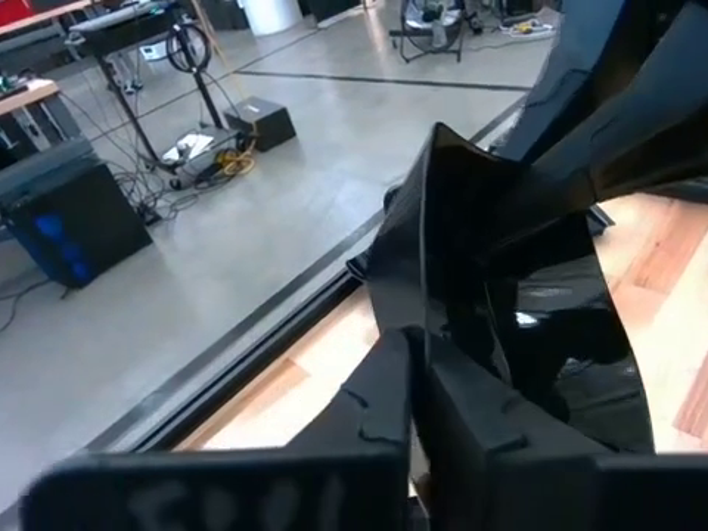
### Order the spot at pixel (x=146, y=43) and the spot at pixel (x=58, y=273) by distance to the camera: which is closest?
Options: the spot at pixel (x=146, y=43) | the spot at pixel (x=58, y=273)
the spot at pixel (x=58, y=273)

### For this image, is the spot at pixel (x=437, y=493) less than 0.1 m away from the camera?
Options: Yes | No
Yes

### For the spot at pixel (x=328, y=236) and the spot at pixel (x=565, y=136), which is farther from the camera?
Options: the spot at pixel (x=565, y=136) | the spot at pixel (x=328, y=236)
the spot at pixel (x=328, y=236)

### Tell me how far it is between the spot at pixel (x=58, y=273) and the spot at pixel (x=565, y=136).
Options: 10.2 m | 2.7 m | 1.4 m | 5.3 m
2.7 m

### What is the distance between the camera and the spot at pixel (x=68, y=449)?
Options: 0.3 m | 0.9 m | 1.6 m | 0.5 m
1.6 m

### Give me the depth of the spot at pixel (x=252, y=428).
Options: 1.3 m | 0.7 m | 2.3 m | 0.4 m
0.4 m

